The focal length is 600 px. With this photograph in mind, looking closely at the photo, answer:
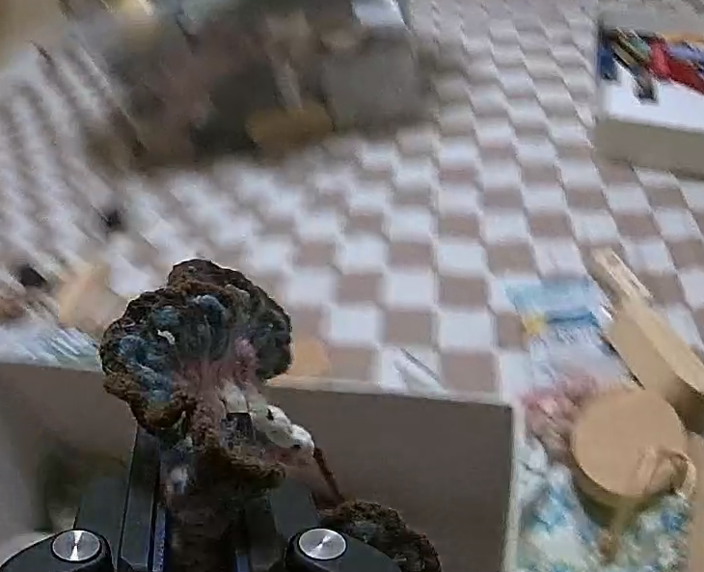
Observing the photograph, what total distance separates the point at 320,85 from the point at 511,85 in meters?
0.231

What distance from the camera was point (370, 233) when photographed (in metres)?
0.496

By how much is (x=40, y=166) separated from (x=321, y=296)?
0.466 m

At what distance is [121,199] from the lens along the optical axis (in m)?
0.607

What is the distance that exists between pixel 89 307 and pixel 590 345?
0.394 metres

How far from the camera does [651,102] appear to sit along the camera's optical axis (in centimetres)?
58.8

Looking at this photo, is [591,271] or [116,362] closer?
[116,362]

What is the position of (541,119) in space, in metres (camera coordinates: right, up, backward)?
(0.209, 0.171, -0.597)

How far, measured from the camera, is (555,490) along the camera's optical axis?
0.983 ft

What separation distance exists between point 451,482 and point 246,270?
295 mm

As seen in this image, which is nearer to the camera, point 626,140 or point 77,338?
point 77,338

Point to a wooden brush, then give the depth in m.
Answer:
(661, 362), 0.317 m

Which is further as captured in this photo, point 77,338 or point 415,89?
point 415,89

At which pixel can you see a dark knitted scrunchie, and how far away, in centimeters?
[199,367], 9.9 centimeters

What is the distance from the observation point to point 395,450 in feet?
0.773

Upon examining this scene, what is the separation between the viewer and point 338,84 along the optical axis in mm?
606

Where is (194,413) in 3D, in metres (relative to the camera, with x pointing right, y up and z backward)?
(-0.024, -0.020, -0.090)

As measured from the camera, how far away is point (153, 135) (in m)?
0.638

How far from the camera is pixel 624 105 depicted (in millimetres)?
591
